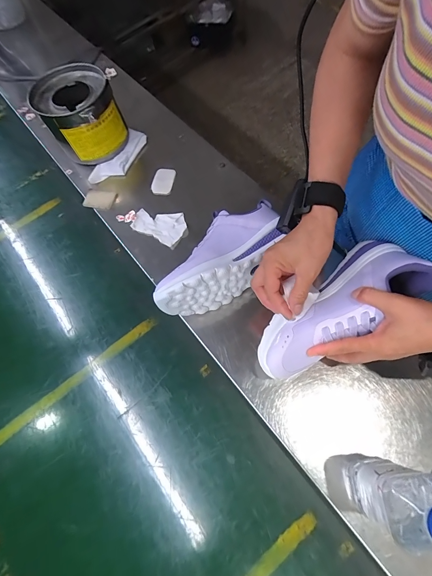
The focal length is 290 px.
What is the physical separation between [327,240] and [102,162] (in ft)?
1.61

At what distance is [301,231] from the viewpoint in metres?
0.33

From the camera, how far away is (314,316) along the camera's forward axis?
344 mm

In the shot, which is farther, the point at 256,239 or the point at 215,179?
the point at 215,179

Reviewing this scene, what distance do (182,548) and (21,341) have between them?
1.280ft

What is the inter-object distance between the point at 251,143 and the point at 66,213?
47.48 inches

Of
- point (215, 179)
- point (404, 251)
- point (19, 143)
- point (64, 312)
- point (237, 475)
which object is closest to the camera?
point (404, 251)

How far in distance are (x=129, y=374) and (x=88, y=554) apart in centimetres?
22.1

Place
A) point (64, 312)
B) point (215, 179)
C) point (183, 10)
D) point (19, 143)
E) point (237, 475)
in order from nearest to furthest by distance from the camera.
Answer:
point (237, 475), point (64, 312), point (215, 179), point (19, 143), point (183, 10)

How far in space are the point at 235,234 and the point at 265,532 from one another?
1.275 ft

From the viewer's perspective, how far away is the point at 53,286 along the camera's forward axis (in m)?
0.53

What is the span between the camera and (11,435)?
1.463 feet

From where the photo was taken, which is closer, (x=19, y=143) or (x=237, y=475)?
(x=237, y=475)

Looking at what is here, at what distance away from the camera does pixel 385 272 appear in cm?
33.1

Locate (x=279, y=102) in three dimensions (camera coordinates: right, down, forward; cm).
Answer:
(35.6, -103.1, 157.9)

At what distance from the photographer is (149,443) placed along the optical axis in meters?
0.42

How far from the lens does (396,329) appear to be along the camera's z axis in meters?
0.29

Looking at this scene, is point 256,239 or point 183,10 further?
point 183,10

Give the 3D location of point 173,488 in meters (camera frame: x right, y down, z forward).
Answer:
(-0.055, 0.268, 0.392)

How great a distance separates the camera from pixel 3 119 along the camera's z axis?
2.426 ft

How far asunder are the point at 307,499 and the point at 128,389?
29.0cm

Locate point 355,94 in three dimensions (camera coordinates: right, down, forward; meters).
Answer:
(0.148, -0.205, 0.298)

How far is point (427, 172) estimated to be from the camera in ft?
0.70
